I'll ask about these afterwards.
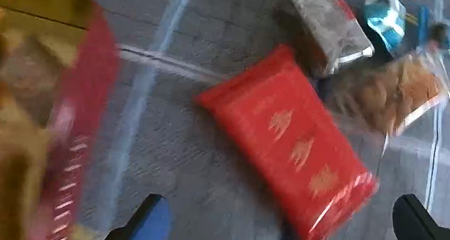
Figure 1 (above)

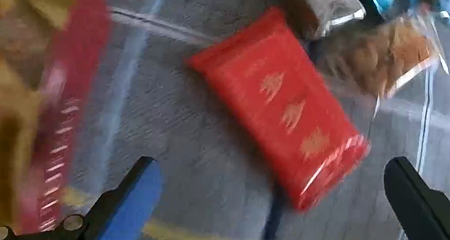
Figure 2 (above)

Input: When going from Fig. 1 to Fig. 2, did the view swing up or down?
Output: down
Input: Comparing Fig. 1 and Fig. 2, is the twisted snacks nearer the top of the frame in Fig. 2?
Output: yes
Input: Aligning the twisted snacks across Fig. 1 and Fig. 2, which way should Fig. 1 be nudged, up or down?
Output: up
